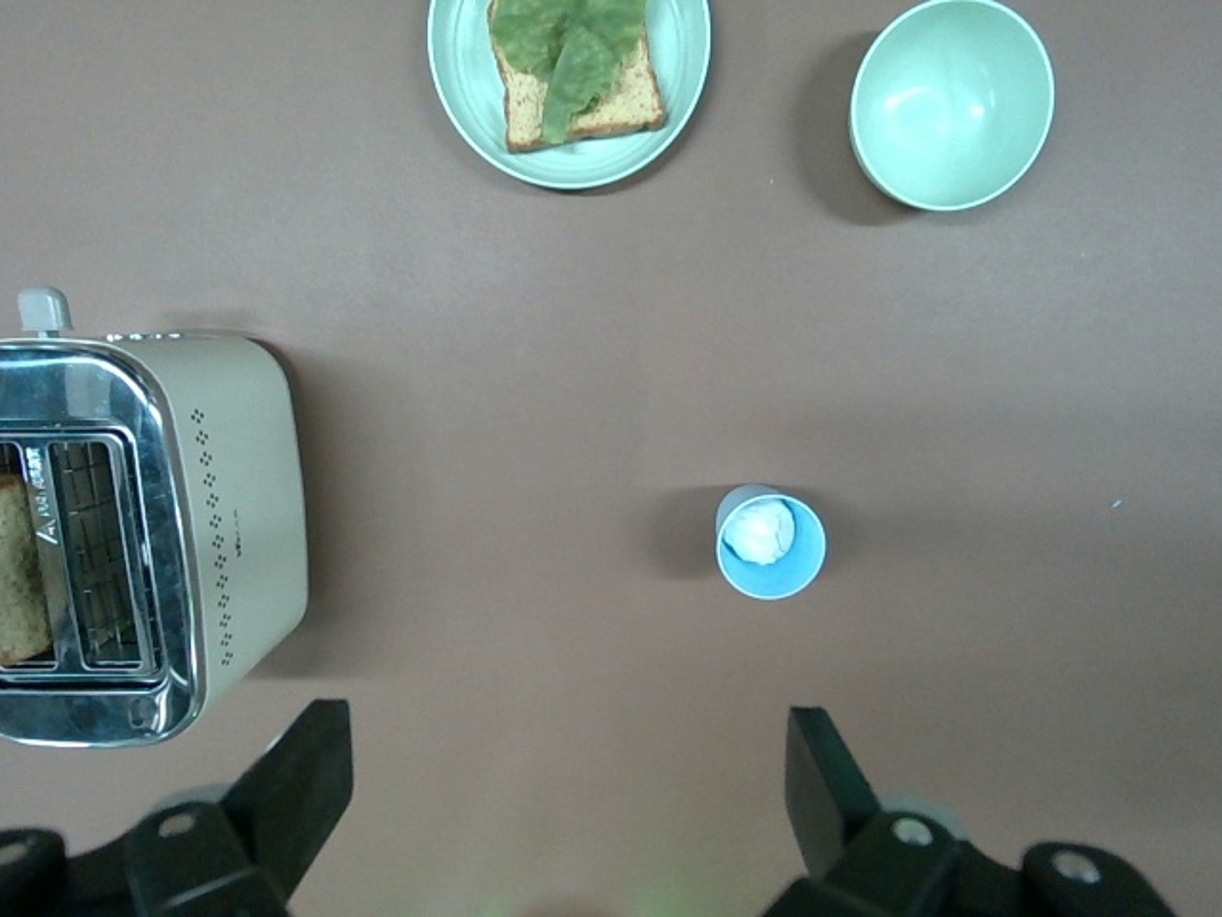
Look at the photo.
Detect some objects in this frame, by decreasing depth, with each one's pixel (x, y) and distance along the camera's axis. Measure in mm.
- white egg: [762, 533], 569 mm
- small blue cup: [789, 575], 543 mm
- mint green plate: [470, 88], 533 mm
- mint green bowl: [951, 104], 530 mm
- bread slice: [634, 102], 522 mm
- green lettuce leaf: [579, 48], 500 mm
- bread slice: [25, 631], 438 mm
- silver toaster: [153, 522], 432 mm

